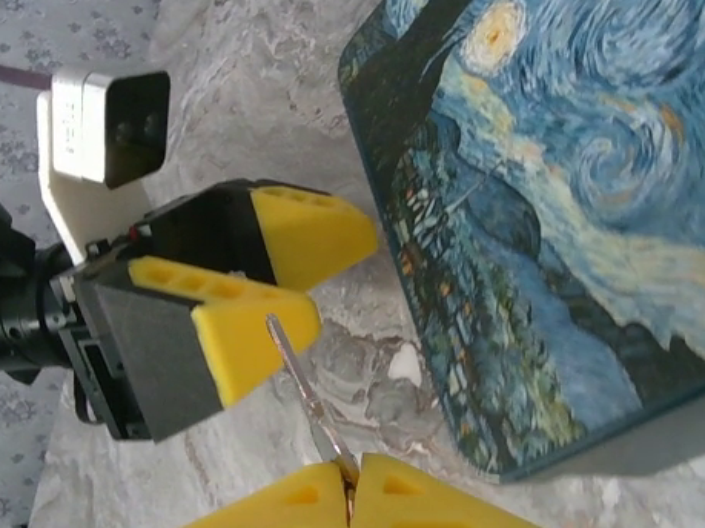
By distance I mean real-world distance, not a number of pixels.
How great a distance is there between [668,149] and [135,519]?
0.456 meters

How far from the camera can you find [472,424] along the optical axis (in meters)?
0.150

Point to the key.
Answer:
[306,395]

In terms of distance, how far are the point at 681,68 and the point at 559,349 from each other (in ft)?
0.218

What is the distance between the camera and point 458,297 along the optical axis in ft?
0.535

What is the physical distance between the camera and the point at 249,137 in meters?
0.453

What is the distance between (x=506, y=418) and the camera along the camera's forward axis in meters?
0.143

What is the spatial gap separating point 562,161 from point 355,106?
95 millimetres

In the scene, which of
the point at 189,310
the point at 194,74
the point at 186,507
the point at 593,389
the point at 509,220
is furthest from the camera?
the point at 194,74

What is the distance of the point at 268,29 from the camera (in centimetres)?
47.3

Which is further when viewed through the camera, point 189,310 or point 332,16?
point 332,16

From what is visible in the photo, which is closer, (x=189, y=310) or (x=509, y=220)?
(x=509, y=220)

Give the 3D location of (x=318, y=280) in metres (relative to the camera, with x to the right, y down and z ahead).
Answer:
(-0.016, 0.008, 0.282)

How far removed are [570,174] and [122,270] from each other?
14.1cm

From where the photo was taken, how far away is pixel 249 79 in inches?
18.78

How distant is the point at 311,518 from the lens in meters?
0.073

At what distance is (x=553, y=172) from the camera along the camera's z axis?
14.8 centimetres

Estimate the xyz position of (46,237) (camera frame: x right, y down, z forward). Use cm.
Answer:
(-37.1, -3.3, 71.7)
